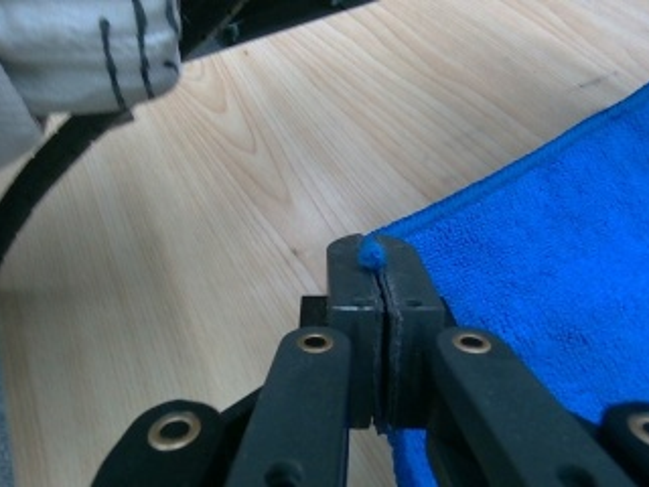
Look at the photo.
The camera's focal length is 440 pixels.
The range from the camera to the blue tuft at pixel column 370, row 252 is 9.6 centimetres.
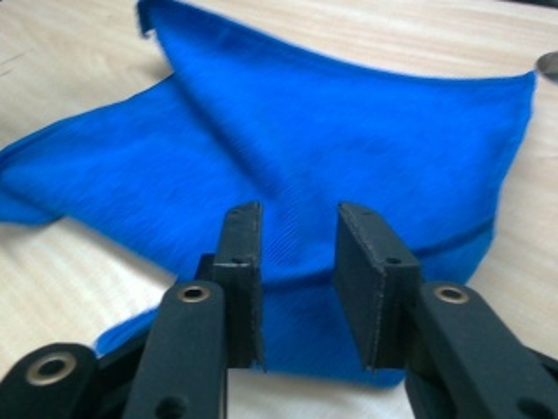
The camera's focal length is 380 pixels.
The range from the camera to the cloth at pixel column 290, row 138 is 22.8 centimetres.
